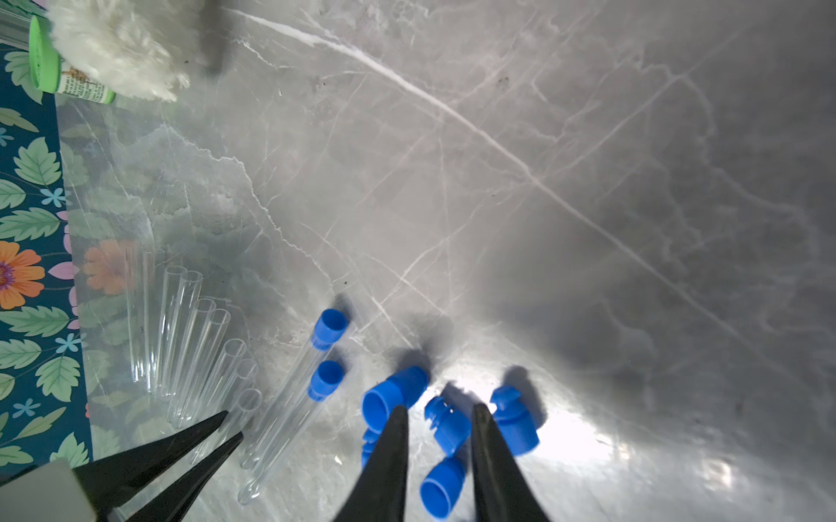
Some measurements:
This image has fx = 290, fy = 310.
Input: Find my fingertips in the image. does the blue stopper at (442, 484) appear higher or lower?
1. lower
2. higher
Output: 1
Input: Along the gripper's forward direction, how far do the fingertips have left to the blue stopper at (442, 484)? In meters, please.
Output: 0.006 m
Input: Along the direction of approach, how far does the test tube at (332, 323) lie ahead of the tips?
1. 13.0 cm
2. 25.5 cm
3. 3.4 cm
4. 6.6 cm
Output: 4
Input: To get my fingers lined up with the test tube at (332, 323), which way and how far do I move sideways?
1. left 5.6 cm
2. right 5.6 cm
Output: 1
